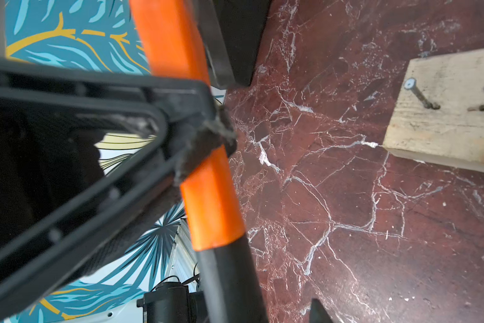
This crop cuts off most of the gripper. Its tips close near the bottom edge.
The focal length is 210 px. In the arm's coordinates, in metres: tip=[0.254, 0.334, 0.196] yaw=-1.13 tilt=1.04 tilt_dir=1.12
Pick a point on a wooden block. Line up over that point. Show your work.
Wooden block: at (482, 125)
Where the gripper would land: (402, 278)
Gap right in the image ~ 0.081 m
Gap up in the image ~ 0.109 m
Image right, in the arm's axes = (cos(yaw), sin(yaw)) = (cos(-1.13), sin(-1.13)) = (0.427, -0.904)
Image up, in the arm's axes = (-sin(yaw), cos(yaw)) = (0.904, 0.427)
Move = gap right * image right + gap up * image up = 0.081 * (0.427, -0.904) + 0.109 * (0.904, 0.427) = (0.133, -0.027) m
New position = tip + move = (0.254, 0.334) + (0.133, -0.027) = (0.387, 0.307) m
Distance to move = sqrt(0.133**2 + (-0.027)**2) = 0.136 m
Lined up to begin with (within 0.02 m)? 0.136 >= 0.02, so no
